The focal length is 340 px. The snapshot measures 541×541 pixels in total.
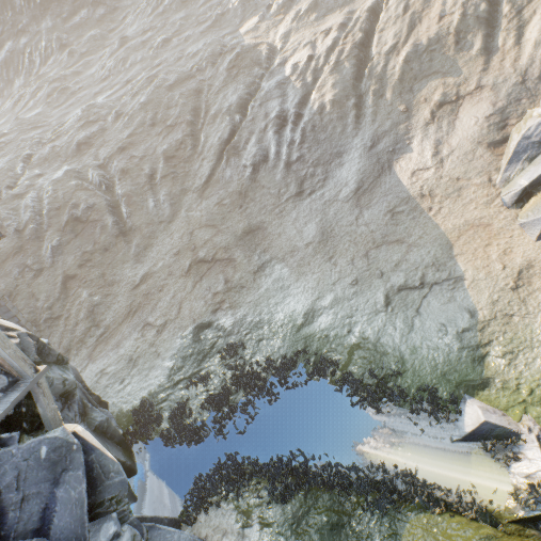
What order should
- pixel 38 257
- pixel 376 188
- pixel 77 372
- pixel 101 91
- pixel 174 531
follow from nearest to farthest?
pixel 174 531
pixel 77 372
pixel 376 188
pixel 38 257
pixel 101 91

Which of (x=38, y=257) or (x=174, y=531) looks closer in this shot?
(x=174, y=531)

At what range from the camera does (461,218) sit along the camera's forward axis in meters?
15.8

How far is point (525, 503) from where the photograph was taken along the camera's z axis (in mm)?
8047

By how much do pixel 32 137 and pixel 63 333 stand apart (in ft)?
115

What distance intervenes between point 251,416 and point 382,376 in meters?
5.21

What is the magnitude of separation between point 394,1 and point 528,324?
100 ft

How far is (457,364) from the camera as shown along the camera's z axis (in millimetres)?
11584

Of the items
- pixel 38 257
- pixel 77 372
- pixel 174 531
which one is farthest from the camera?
pixel 38 257

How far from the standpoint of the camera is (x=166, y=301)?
21.4m

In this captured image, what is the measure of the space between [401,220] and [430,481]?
12.1 meters

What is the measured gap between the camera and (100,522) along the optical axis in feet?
27.7

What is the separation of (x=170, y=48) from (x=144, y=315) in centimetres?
4659

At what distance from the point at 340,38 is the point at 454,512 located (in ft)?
117

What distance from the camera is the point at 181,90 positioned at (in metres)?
38.1

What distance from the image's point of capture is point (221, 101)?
109 ft

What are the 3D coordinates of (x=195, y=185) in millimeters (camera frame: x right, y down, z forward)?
(-6063, -7090, 27980)

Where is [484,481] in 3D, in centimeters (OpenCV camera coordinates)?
(557, 544, 891)

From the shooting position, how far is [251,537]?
9.82 metres

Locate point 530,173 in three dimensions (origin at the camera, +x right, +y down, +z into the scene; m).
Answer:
(11.68, -4.37, 14.48)

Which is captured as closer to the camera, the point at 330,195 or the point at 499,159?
the point at 499,159

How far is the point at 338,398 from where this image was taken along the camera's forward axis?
12741 mm

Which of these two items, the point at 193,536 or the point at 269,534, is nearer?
the point at 269,534
